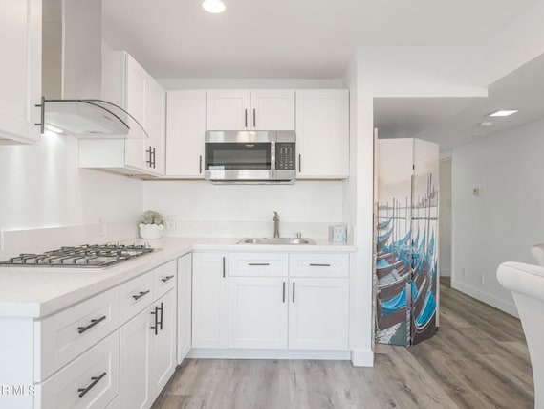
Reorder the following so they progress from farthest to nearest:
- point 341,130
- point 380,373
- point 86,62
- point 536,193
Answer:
point 536,193 > point 341,130 > point 380,373 > point 86,62

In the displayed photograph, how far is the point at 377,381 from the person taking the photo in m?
2.22

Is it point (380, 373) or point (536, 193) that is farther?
point (536, 193)

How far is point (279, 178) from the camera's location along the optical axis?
2736 millimetres

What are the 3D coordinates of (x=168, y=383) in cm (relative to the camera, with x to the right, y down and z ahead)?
(-69, 119, 216)

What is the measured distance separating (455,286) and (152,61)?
4877 mm

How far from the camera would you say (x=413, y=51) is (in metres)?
2.50

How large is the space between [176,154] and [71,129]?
3.32ft

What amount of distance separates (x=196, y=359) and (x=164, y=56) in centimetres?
246

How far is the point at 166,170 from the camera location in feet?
9.31

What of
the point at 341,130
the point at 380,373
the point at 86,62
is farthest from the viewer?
the point at 341,130

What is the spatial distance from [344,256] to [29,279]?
194cm

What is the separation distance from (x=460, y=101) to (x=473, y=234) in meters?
2.46

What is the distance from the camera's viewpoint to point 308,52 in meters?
2.56

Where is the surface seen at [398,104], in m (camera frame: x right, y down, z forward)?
(1.06, -0.83, 2.70)

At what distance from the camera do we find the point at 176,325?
2177 mm

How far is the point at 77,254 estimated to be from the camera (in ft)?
5.42

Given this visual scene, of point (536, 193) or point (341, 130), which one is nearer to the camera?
point (341, 130)

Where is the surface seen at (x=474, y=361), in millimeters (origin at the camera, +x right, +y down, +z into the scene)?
(1588, 1229, 2524)

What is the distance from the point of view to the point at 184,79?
310cm

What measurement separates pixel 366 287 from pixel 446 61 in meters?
1.85

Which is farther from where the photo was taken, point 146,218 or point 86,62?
point 146,218

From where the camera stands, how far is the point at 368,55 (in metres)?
2.50
